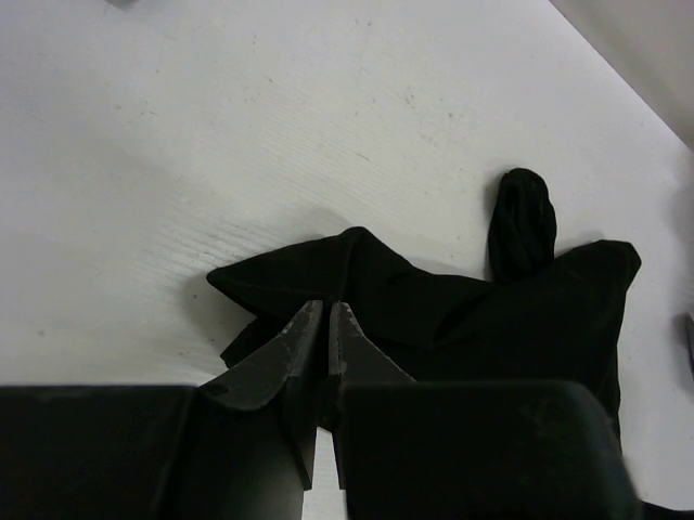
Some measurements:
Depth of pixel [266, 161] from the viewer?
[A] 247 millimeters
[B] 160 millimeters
A
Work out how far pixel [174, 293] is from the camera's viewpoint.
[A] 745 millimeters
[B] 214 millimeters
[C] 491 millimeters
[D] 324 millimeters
B
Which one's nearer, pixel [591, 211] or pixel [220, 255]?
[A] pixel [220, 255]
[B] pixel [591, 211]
A
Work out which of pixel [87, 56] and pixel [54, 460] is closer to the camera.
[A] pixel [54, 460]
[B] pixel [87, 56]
A
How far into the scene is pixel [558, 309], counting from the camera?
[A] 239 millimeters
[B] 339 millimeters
B
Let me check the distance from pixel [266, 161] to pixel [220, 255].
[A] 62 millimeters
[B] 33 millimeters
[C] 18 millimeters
A
